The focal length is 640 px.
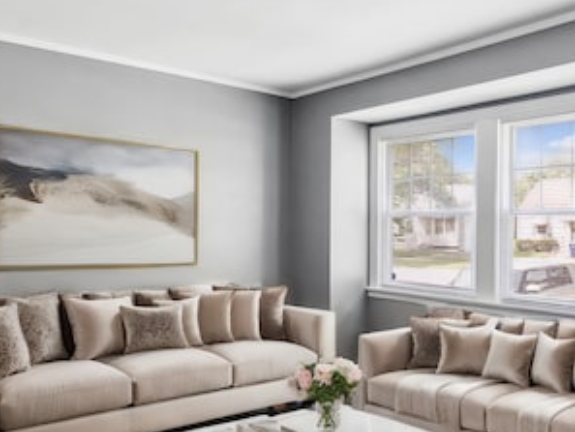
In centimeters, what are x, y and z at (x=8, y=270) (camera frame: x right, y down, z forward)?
(-181, 36, 446)

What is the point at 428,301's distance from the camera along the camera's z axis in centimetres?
503

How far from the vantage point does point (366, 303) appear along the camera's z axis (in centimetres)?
567

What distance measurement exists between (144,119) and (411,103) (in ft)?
6.67

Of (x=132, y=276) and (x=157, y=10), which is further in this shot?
(x=132, y=276)

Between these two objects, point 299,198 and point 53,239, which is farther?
point 299,198

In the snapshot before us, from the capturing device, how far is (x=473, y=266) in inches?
188

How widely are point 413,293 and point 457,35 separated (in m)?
2.15

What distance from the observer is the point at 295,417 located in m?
3.23

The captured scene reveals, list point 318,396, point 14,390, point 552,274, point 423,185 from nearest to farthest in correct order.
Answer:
point 318,396 → point 14,390 → point 552,274 → point 423,185

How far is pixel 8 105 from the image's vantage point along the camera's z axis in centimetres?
449

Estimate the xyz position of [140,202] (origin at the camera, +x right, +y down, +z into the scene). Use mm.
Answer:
(-1085, -97, 4994)

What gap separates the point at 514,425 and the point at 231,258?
298cm

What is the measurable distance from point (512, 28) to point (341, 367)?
2398 mm

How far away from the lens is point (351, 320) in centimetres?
557

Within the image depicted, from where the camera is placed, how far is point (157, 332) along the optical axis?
14.2 ft

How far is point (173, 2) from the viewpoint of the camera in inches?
146

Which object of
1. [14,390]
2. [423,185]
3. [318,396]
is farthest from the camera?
[423,185]

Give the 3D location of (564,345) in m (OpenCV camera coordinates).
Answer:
(1.53, 0.72, 3.39)

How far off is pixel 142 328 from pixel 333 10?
92.0 inches

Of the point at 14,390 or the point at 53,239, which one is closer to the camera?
the point at 14,390

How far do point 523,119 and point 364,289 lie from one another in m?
2.08

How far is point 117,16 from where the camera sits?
3.98 metres
